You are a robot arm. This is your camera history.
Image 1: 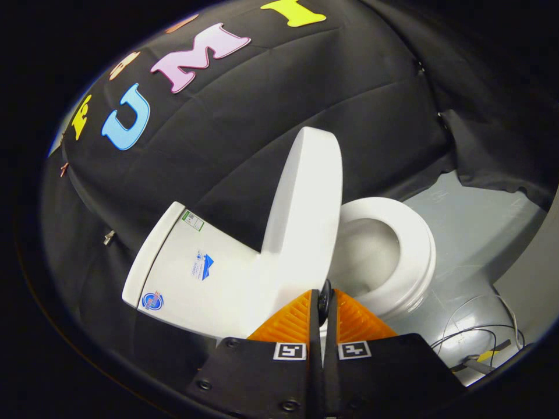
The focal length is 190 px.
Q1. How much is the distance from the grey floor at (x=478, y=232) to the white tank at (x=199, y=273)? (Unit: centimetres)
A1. Looks like 97.7 cm.

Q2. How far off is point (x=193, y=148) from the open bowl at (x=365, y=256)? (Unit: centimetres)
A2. 74.4 cm or so.

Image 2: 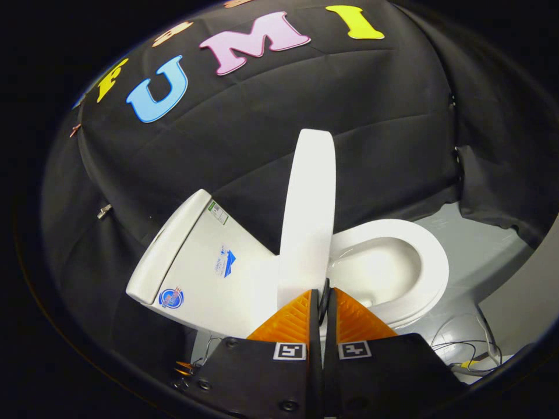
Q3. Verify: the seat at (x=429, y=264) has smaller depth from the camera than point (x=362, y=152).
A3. Yes.

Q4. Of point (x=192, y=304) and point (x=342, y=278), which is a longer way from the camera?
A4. Probably point (x=342, y=278).

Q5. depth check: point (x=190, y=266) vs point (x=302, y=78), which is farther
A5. Point (x=302, y=78) is further.

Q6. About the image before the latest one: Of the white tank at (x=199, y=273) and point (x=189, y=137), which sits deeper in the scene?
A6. Point (x=189, y=137) is the farther one.

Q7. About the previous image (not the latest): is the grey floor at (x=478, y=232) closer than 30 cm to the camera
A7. No.

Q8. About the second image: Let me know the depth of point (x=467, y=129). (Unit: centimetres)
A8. That's 47.3 cm.

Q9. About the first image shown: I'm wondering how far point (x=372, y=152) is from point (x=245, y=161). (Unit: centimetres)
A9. About 51.5 cm, straight-line.

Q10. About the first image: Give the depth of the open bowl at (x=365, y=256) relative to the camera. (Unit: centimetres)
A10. 45.7 cm from the camera.

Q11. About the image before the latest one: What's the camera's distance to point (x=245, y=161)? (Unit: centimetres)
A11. 71.4 cm or so.

